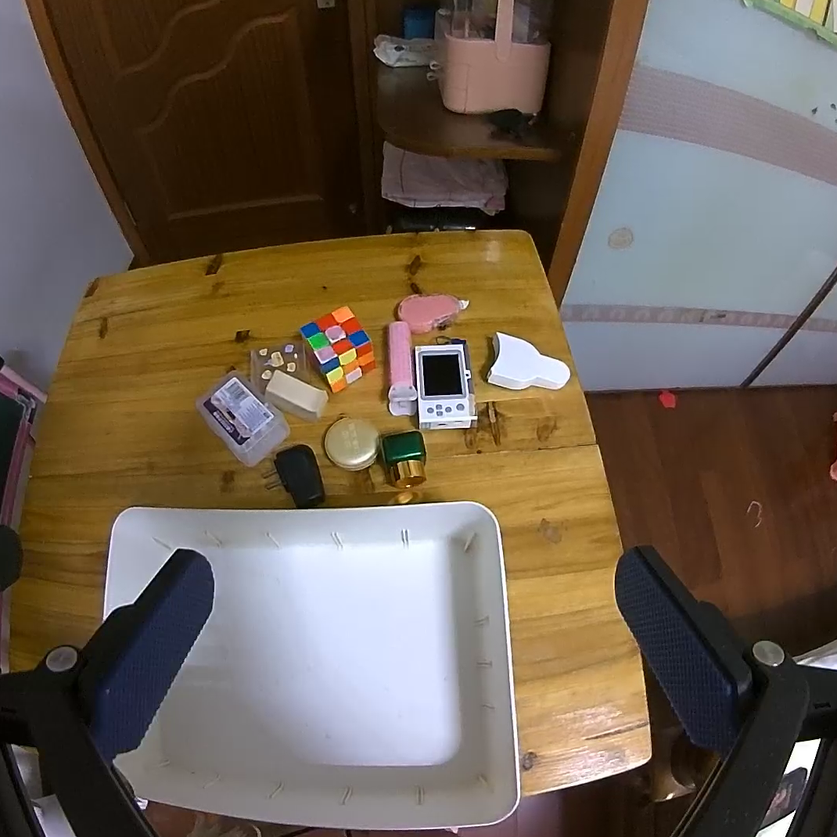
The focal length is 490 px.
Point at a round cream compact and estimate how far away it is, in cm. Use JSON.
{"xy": [352, 443], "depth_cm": 45.5}
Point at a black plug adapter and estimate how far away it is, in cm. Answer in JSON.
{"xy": [301, 476], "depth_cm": 43.2}
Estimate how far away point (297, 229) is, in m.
1.48
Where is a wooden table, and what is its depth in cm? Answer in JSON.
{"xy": [159, 330], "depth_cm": 55.0}
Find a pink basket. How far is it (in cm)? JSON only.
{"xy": [493, 66], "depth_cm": 62.6}
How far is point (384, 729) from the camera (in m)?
0.34
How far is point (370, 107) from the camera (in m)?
1.10
